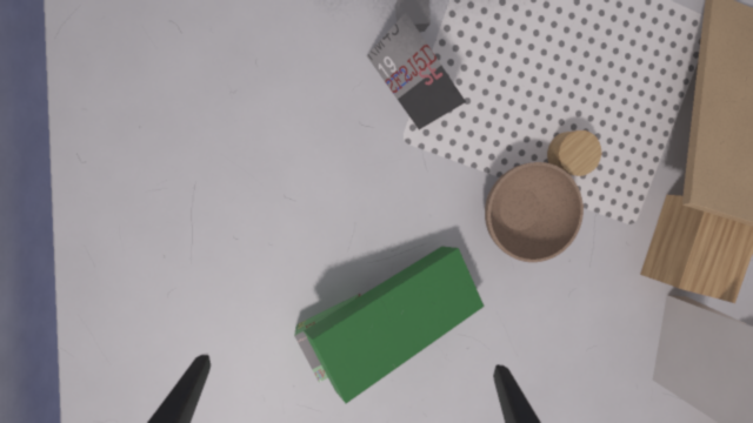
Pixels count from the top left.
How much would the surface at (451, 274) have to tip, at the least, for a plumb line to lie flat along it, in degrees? Roughly 73 deg
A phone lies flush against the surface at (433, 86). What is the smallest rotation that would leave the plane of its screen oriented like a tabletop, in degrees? Roughly 67 deg
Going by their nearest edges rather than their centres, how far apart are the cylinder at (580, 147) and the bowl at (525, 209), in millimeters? Roughly 7 millimeters
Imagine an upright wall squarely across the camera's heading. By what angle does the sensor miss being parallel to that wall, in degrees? Roughly 81 deg
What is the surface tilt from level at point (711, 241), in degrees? Roughly 0 deg
